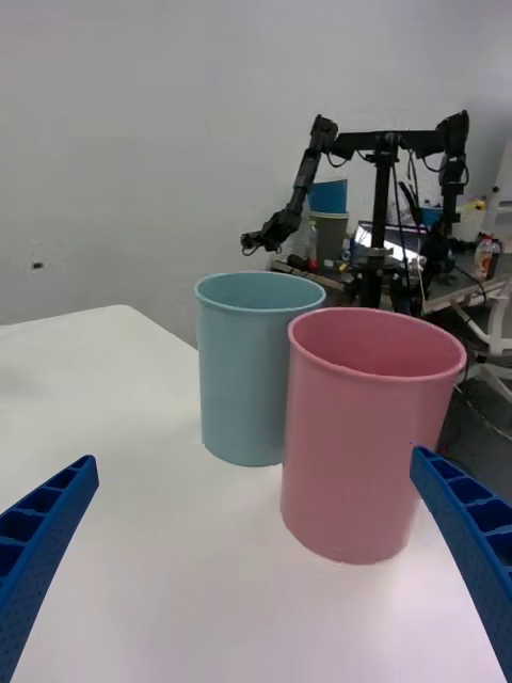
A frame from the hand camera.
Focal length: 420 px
Let me know whether the pink bin @ (367,433) exceeds 100 millimeters in width.
Yes.
Estimate the actual length of the pink bin @ (367,433). Report lengths in millimeters.
265 millimeters.
Checking: how far is the light blue bin @ (253,379) from my camera right now? Report lengths in millimeters.
494 millimeters.
What's the distance from my viewpoint to the pink bin @ (367,433)? Report lengths in millimeters.
351 millimeters.
